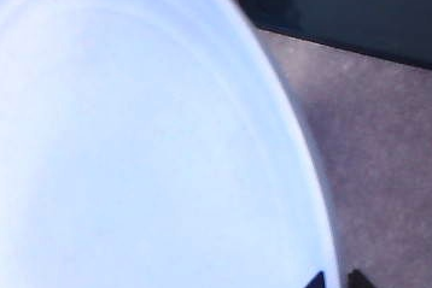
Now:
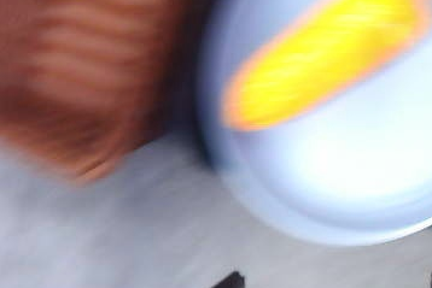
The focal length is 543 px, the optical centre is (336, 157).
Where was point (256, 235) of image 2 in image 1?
[294, 84]
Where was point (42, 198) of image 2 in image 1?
hidden
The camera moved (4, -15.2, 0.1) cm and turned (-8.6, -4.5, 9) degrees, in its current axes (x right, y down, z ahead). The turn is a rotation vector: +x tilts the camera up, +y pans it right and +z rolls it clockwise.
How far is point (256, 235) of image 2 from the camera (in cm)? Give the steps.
Same point in image 1: (294, 84)
Lens distortion: small
Corrected for the turn = (294, 84) rotated by (8.6, 4.5, -9) degrees = (318, 4)
Disparity in y = 4 - 235 = -231 px
Pixels from centre = 4 - 157 = -153 px
Depth = (focal length * move down - pixels from centre * move ahead) / disparity = (543 * (-15.2) - (-153) * 0.1) / (-231) = (-8253.6 - (-15.3)) / (-231) = -8238.3 / (-231) = 35.7 cm
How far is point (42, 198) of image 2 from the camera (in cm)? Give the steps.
Same point in image 1: hidden, so can't triangulate
Estimated depth ~ 43.6 cm
